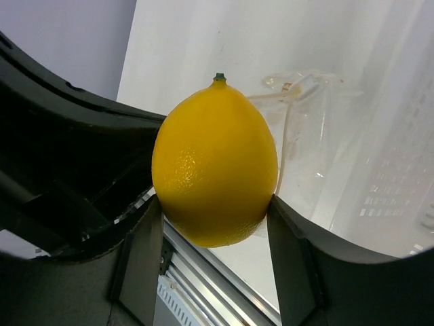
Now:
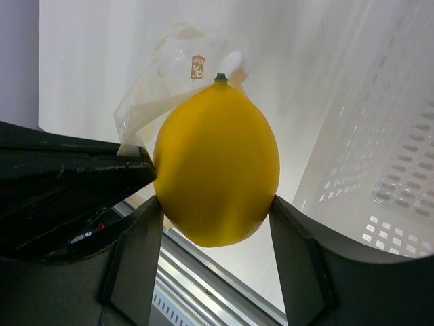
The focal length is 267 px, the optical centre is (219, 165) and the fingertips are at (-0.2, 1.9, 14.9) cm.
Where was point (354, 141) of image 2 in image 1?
[393, 163]
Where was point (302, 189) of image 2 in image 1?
[341, 206]
